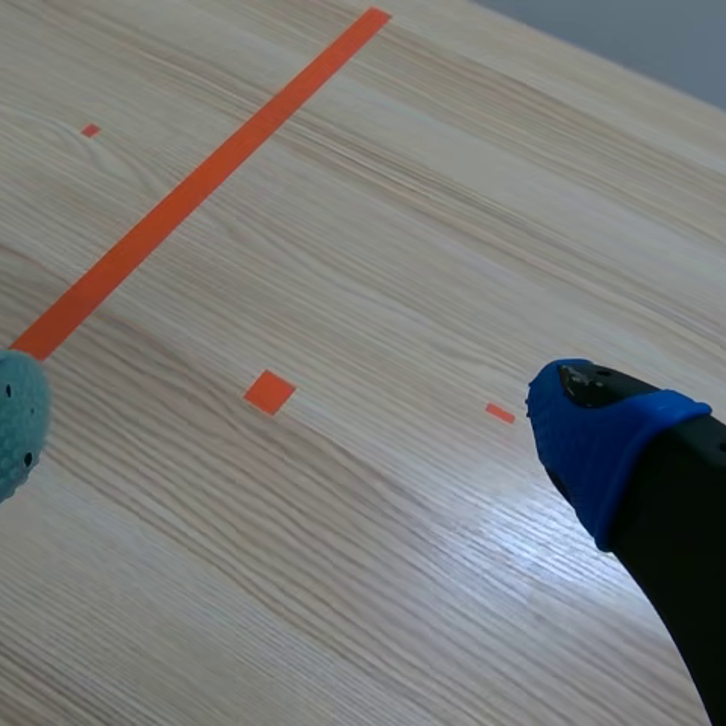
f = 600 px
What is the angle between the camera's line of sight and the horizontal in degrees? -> 62°
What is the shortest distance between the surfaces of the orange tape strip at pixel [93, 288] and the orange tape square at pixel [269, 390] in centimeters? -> 9.7 cm
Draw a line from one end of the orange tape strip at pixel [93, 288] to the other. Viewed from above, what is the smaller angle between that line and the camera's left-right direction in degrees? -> 59°
